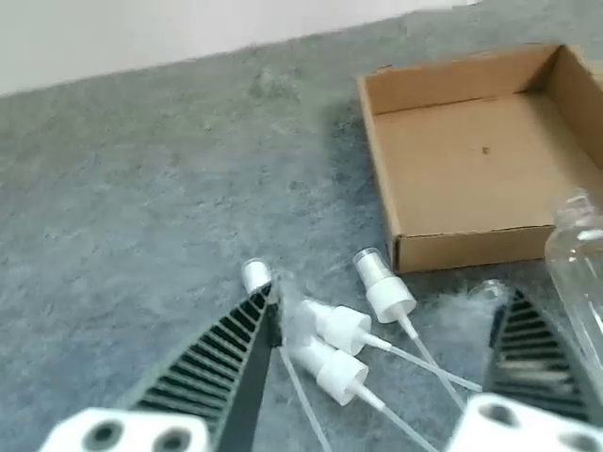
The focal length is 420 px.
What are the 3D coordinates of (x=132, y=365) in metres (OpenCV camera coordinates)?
(-0.098, 0.081, 0.248)

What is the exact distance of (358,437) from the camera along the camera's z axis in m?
0.210

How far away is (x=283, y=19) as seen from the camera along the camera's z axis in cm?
41.6

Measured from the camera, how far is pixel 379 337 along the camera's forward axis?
0.777 feet

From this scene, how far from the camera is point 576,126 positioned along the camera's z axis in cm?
29.2

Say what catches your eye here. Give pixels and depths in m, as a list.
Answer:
- box [471,245]: 0.231 m
- spray tops [339,325]: 0.226 m

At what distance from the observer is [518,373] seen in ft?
0.282

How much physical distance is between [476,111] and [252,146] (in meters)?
0.174

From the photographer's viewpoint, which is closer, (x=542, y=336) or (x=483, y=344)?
(x=542, y=336)

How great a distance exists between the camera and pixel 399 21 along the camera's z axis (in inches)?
16.39

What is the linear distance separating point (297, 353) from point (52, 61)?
15.48 inches

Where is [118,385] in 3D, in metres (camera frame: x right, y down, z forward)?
(-0.104, 0.091, 0.243)

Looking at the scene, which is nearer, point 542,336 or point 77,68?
point 542,336

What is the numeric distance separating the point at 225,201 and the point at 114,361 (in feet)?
0.417

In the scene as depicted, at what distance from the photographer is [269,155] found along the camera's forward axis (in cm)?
33.3

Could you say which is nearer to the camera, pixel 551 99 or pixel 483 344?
pixel 483 344

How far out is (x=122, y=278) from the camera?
0.936 feet

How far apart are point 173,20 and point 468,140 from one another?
29.5 centimetres
